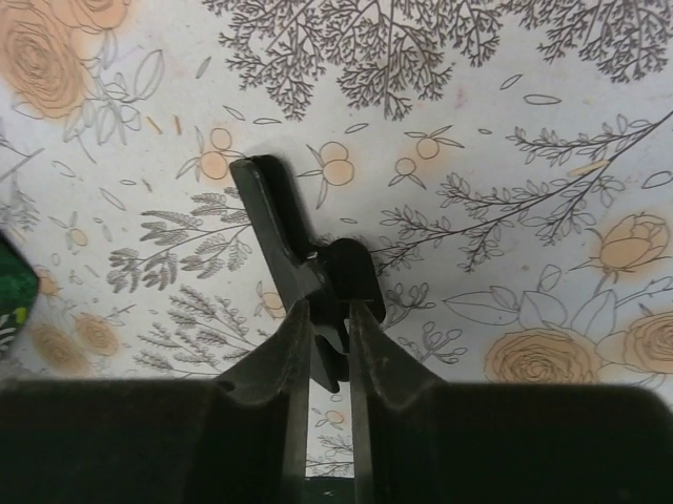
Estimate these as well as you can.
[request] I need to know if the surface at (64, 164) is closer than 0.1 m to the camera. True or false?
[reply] False.
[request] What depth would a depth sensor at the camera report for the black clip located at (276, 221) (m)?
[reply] 0.143 m.
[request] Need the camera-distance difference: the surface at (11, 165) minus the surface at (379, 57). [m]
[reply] 0.064 m.
